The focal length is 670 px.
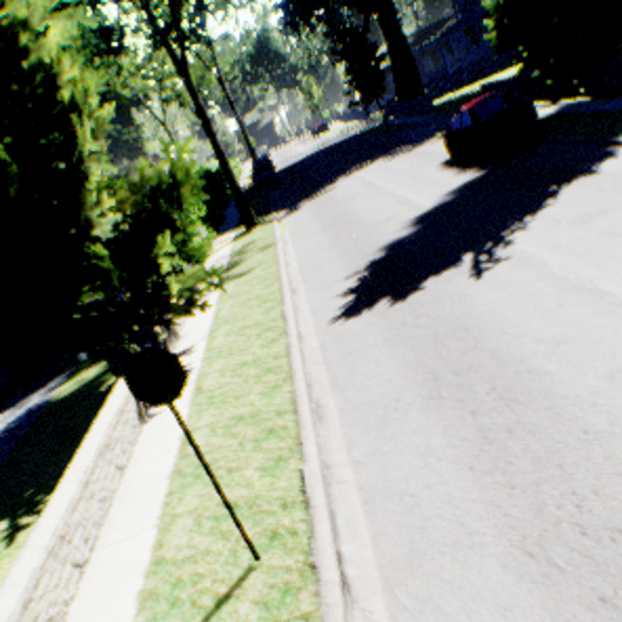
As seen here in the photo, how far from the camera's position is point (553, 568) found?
4.76 metres

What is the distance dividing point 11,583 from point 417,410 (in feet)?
16.1

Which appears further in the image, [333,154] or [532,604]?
[333,154]

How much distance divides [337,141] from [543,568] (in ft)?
222

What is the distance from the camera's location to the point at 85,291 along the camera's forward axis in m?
12.9

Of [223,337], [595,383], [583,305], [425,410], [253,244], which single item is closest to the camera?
[595,383]

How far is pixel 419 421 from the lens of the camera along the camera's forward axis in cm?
794

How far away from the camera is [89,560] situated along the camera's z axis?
7.69 metres

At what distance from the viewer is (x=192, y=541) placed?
7156mm

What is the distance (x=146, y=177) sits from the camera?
47.7 feet

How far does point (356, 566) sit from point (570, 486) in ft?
6.63

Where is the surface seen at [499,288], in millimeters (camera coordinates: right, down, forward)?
(3071, -268, 11185)

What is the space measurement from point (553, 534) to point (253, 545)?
2795 millimetres

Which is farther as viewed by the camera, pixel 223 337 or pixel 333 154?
pixel 333 154

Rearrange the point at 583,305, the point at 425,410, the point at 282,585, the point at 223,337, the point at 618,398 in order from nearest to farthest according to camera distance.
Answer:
the point at 282,585 < the point at 618,398 < the point at 425,410 < the point at 583,305 < the point at 223,337

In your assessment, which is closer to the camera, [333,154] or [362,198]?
[362,198]

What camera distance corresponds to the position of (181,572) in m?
6.62

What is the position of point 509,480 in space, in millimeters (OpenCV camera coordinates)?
(1864, 1600, 6065)

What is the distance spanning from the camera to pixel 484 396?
7.86m

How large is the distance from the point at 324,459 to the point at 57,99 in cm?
930

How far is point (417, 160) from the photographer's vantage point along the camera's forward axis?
31073mm

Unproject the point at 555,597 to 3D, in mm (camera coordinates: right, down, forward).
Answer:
(1764, 2059, 4472)

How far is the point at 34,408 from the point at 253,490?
1111 centimetres
